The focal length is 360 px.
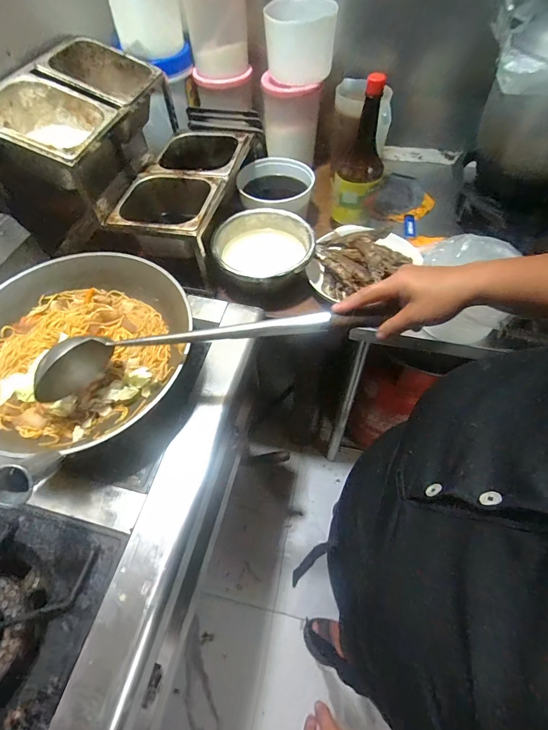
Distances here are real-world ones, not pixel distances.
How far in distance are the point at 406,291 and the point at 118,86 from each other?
0.81 m

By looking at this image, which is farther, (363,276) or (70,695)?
(363,276)

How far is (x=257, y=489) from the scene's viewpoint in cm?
125.2

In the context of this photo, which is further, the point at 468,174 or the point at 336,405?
the point at 336,405

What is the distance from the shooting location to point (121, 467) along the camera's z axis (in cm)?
49.5

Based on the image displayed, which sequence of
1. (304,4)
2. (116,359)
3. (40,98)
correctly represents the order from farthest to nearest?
(304,4)
(40,98)
(116,359)

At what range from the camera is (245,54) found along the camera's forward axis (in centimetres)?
86.3

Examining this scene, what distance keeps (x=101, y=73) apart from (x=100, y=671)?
102.1cm

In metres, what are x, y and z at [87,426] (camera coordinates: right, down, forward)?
(-0.262, 0.086, 0.506)

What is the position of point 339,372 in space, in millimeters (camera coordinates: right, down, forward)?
(227, 24, 1262)

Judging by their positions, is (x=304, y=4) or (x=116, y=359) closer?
(x=116, y=359)

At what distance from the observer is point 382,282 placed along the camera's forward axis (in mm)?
389

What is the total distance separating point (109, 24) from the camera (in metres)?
0.81

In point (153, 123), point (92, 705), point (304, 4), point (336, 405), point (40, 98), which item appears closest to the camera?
point (92, 705)

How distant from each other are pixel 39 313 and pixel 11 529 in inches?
13.00

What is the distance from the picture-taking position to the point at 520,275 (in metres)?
0.36

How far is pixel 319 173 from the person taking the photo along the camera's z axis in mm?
927

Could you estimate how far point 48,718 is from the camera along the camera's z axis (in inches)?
14.41

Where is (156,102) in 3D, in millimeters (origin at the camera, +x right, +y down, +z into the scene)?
(-279, -624, 850)

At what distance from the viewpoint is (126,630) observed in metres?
0.40

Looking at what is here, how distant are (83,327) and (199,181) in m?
0.35

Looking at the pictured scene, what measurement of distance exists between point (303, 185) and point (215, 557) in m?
1.10

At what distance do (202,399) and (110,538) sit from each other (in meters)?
0.21
